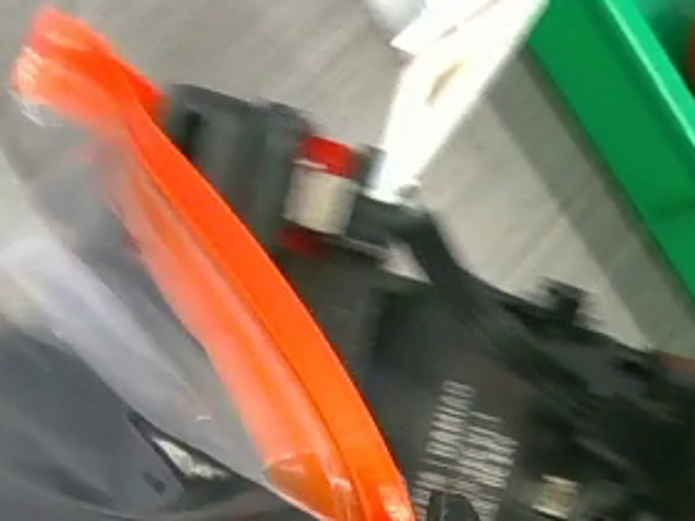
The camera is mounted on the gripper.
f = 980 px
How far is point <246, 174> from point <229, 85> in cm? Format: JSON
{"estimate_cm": 19}
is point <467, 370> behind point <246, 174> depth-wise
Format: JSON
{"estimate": true}
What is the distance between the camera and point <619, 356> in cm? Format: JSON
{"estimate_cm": 18}
